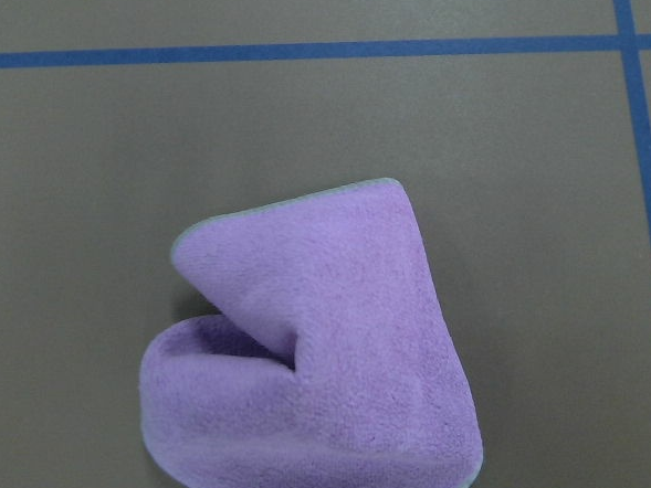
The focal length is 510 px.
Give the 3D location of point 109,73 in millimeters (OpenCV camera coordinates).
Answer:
(-126, -100, 299)

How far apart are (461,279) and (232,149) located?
14.4 cm

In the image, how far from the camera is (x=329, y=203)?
0.24m

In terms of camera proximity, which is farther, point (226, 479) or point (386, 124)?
point (386, 124)

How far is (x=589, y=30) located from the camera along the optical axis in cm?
29.3

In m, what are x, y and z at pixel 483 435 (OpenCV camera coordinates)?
(0.078, 0.095, 0.252)

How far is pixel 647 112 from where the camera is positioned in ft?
0.93

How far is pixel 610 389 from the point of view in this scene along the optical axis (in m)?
0.26

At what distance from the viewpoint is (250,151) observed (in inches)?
11.27

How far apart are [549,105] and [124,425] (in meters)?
0.28

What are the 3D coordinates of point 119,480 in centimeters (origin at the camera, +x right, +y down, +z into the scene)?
(-10.1, 11.7, 25.5)

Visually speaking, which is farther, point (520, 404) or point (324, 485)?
point (520, 404)

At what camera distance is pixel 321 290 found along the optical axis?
0.20m

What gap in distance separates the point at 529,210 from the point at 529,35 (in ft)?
0.35

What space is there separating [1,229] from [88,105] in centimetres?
8.4

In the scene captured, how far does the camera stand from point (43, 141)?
0.29 meters

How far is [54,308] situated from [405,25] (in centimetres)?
25.1

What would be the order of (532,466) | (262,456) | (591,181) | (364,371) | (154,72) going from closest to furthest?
1. (364,371)
2. (262,456)
3. (532,466)
4. (591,181)
5. (154,72)

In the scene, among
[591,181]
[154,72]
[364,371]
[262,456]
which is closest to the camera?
[364,371]

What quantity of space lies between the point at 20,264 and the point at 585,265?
302mm

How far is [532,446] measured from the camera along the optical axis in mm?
251

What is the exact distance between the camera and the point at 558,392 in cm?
25.5

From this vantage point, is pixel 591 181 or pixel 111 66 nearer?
pixel 591 181
